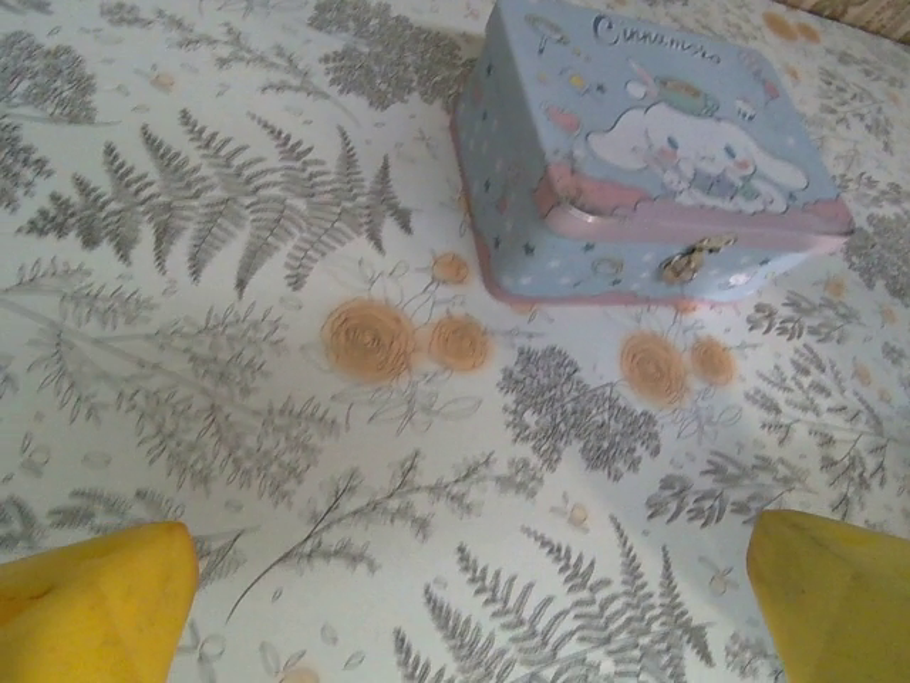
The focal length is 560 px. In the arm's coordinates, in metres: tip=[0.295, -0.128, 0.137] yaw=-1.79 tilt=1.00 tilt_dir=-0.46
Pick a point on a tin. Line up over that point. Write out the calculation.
Tin: pixel (653, 158)
Spot straight below the gripper: (349, 599)
Error right in the picture ≈ 0.102 m
Error up in the picture ≈ 0.167 m
Picture right, in the arm's axes = (cos(yaw), sin(yaw)) = (cos(-1.79), sin(-1.79)) = (-0.217, -0.976)
Picture up, in the arm's axes = (-sin(yaw), cos(yaw)) = (0.976, -0.217)
Move = error right × picture right + error up × picture up = 0.102 × (-0.217, -0.976) + 0.167 × (0.976, -0.217) = (0.141, -0.136) m
Goal = tip + move = (0.295, -0.128) + (0.141, -0.136) = (0.436, -0.264) m
Distance to move = √(0.141² + (-0.136)²) = 0.196 m
Lined up before moving (within 0.02 m)? 0.196 ≥ 0.02, so no
